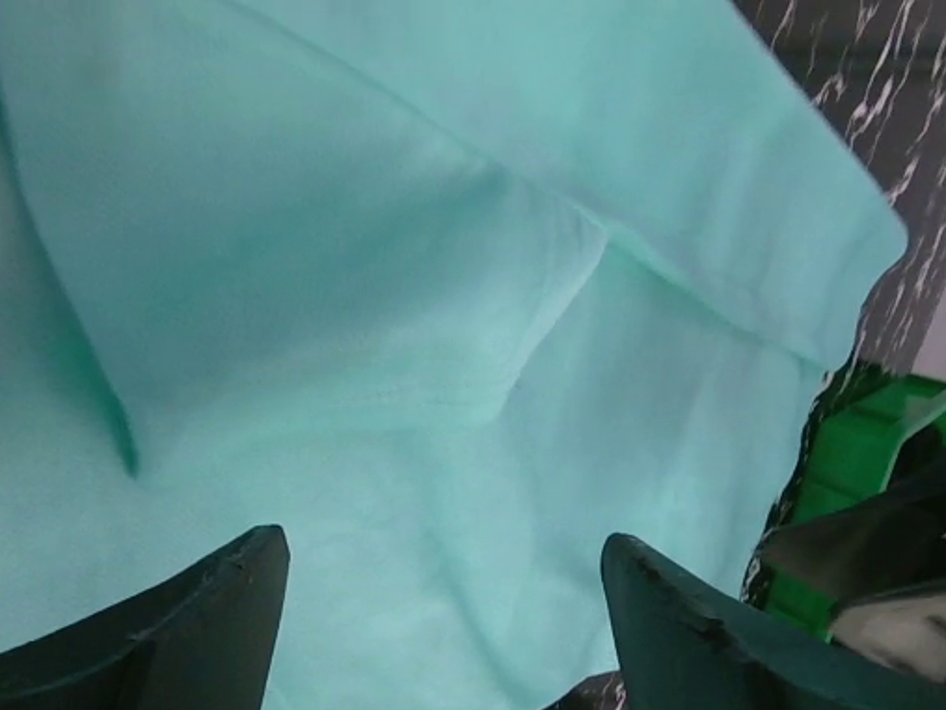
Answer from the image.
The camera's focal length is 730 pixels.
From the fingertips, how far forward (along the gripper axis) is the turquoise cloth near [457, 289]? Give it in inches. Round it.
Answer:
3 in along the approach axis.
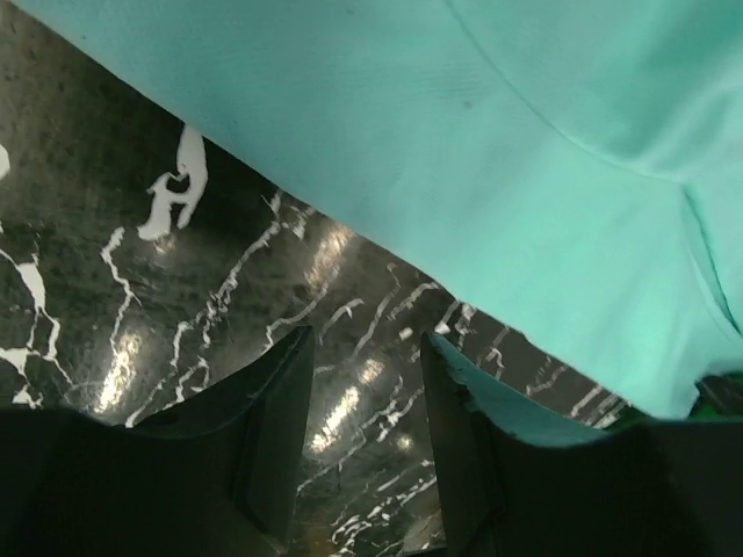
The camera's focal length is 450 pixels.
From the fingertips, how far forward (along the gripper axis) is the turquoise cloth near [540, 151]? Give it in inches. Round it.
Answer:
3 in along the approach axis.
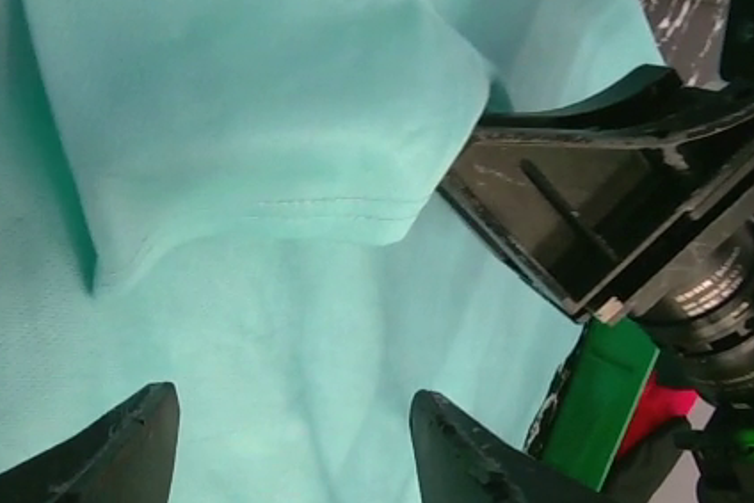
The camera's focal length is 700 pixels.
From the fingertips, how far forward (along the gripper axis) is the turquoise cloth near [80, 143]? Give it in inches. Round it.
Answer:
2 in along the approach axis.
